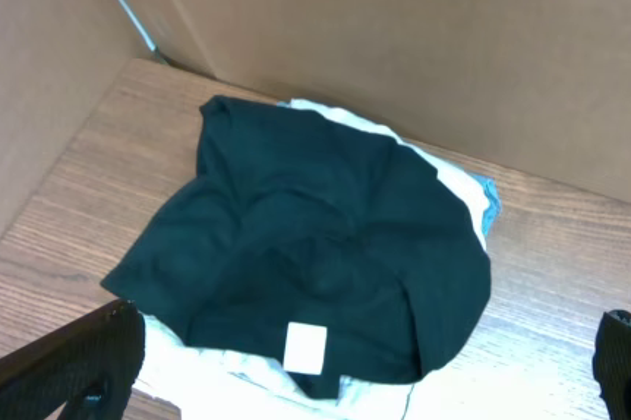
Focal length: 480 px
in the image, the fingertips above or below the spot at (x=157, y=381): above
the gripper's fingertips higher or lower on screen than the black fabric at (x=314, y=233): lower
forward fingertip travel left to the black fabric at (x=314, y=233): 0.243 m
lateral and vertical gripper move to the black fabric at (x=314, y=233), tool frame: 0.046 m left / 0.148 m down
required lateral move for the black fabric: left
